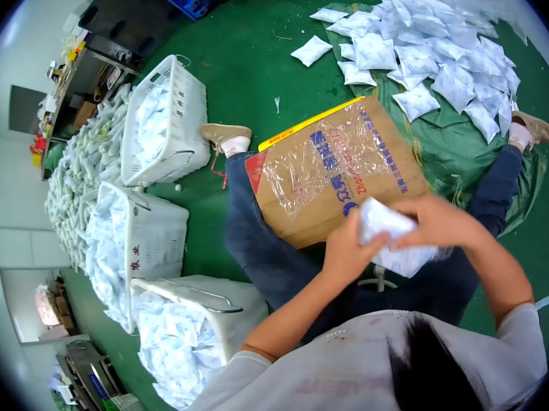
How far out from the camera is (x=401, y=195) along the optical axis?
43.7 centimetres

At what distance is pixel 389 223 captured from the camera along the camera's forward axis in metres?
0.281

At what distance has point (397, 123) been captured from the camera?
595 mm

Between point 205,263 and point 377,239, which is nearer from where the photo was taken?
point 377,239

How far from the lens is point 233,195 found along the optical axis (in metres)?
0.667

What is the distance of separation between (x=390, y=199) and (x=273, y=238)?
0.301 metres

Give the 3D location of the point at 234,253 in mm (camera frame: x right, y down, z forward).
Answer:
(-106, 129, 547)

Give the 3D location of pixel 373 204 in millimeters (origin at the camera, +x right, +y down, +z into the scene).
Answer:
(145, 0, 285)

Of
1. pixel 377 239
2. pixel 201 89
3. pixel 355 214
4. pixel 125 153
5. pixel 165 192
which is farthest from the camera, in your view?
pixel 165 192

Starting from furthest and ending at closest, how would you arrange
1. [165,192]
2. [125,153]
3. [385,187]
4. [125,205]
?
[165,192]
[125,153]
[125,205]
[385,187]

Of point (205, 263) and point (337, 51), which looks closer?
point (337, 51)

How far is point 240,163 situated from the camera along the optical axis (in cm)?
73.3

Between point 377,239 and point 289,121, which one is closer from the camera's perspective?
point 377,239

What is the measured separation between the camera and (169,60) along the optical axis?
2.499 feet

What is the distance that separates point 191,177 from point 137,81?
64.48 inches

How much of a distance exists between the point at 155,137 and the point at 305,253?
80.2cm

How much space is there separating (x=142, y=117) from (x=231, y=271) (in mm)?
847

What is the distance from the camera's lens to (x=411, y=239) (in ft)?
0.829

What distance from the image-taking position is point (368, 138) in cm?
47.0

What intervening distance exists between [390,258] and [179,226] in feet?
2.976

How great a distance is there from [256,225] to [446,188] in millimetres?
639

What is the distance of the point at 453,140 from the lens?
511 millimetres

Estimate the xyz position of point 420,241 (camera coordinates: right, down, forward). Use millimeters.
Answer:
(208, 51, 244)
